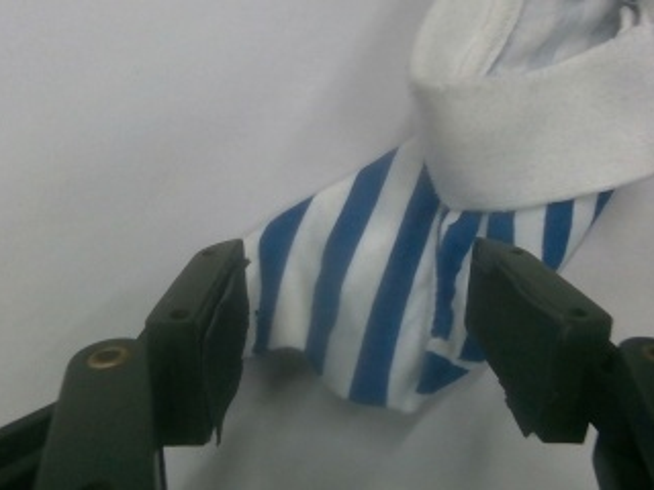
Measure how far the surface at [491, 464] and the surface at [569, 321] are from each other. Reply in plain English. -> Roughly 62mm.
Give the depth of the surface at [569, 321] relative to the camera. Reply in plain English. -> That's 68mm.
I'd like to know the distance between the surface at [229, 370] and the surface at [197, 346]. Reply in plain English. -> Around 16mm, point to point.
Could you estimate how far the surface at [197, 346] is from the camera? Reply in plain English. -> It's roughly 67mm from the lens.
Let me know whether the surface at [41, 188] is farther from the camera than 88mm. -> Yes
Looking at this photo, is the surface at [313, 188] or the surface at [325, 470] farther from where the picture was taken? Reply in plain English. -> The surface at [313, 188] lies farther out.
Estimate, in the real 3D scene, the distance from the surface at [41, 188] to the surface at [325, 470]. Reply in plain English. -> About 118mm.
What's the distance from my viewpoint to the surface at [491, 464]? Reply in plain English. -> It's roughly 111mm from the lens.
